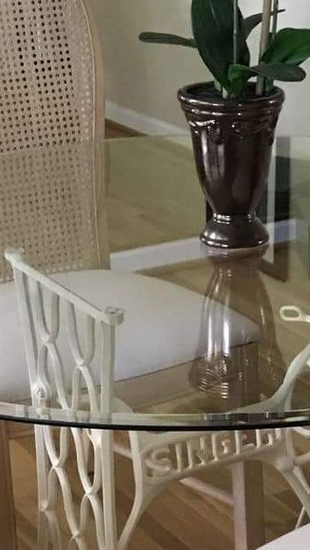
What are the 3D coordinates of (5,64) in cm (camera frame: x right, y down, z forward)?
(-27, -37, 221)

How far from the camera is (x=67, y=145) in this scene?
2.27 metres

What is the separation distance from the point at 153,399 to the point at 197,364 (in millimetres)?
107

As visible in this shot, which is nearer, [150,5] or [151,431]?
[151,431]

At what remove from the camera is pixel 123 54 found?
10.7 feet

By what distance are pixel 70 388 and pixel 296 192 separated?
735 millimetres

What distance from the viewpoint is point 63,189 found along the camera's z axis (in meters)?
2.10

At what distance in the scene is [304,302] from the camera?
1.58m

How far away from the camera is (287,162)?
2.25 m

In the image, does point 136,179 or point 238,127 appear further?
point 136,179

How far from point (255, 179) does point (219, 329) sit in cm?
30

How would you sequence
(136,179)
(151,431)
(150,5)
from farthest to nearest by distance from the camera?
(150,5)
(136,179)
(151,431)

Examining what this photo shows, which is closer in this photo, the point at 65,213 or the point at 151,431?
the point at 151,431

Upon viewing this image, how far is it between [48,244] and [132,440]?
1.15 ft

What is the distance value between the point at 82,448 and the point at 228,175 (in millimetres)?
429

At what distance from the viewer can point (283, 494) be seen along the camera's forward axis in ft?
8.06

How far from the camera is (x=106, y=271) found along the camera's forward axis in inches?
71.1

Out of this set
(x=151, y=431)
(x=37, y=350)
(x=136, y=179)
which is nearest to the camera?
(x=151, y=431)

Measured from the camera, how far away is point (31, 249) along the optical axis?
185 centimetres

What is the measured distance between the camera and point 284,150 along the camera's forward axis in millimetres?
2340

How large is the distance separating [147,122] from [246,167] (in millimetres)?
1590

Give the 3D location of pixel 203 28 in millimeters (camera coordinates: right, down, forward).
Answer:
(68, -341, 1712)

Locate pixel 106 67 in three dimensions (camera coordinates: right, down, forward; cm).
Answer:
(-13, -55, 328)
